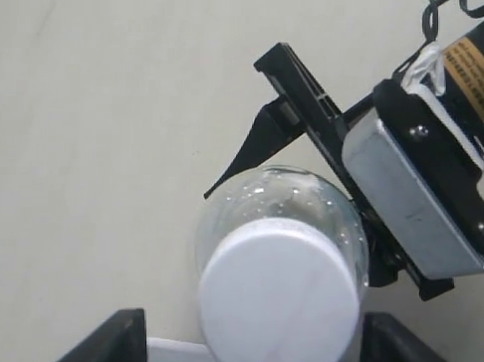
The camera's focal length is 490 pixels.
Q: How far do I shift left or right to line up with the white bottle cap at (x=277, y=301)? Spell it out.
A: Right: five millimetres.
Q: Along the gripper's pointing direction, how far is the fingertip plane from the white bottle cap at (x=277, y=301)? Spell it out.
A: Eight millimetres.
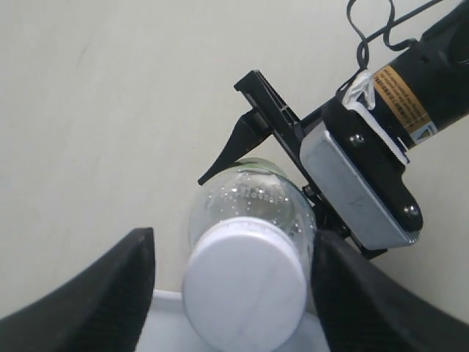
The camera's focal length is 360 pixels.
Q: How far do I shift left or right to line up with the cap at (x=243, y=287)? Spell it out.
A: Right: two millimetres.
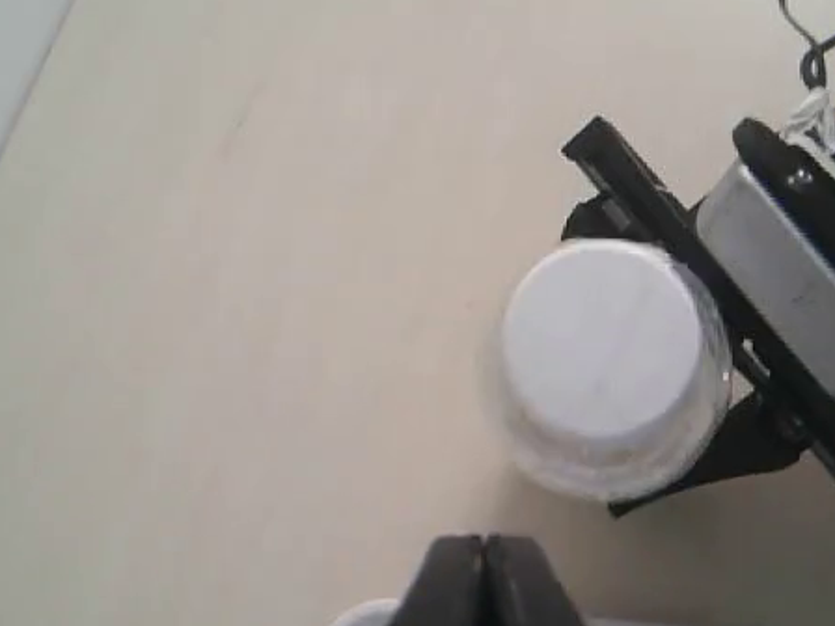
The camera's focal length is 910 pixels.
Q: How far do I shift left or right to line up with the cap at (x=608, y=356)? Spell it out.
A: Right: twenty-four millimetres.
